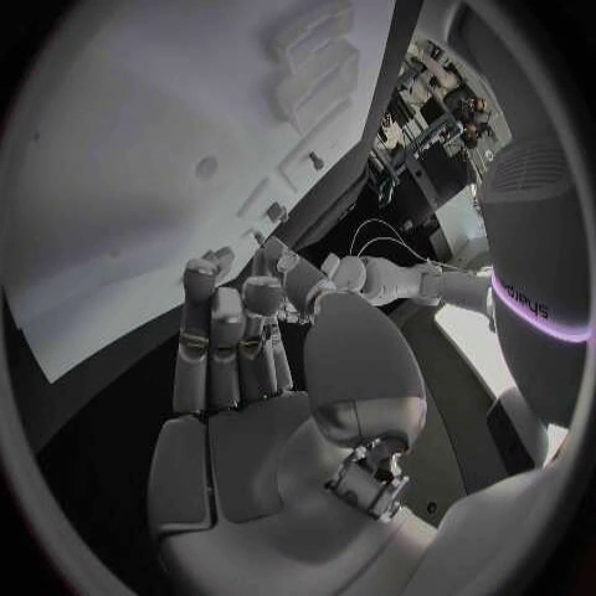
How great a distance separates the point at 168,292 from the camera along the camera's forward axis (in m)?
0.18

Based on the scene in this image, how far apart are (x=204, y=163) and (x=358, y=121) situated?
9.36 inches

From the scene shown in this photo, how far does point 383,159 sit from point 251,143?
40.36 inches

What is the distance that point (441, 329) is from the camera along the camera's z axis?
1672 mm

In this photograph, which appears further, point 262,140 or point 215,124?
point 262,140

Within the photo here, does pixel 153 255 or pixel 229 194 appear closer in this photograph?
pixel 153 255

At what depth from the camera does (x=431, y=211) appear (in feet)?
2.75

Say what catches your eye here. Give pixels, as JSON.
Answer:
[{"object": "board", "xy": [149, 163]}]

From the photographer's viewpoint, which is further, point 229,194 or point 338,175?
point 338,175

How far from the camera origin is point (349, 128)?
0.19 m

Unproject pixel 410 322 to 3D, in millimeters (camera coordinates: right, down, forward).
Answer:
(1898, 320, 2325)

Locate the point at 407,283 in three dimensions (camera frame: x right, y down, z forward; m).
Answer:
(0.348, -0.034, 0.441)

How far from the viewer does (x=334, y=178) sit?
1.306ft

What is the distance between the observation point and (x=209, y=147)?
79 millimetres

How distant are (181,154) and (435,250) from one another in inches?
149.34

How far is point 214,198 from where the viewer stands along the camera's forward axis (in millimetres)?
125

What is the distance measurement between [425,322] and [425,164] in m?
1.99

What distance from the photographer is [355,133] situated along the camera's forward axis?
22.6cm
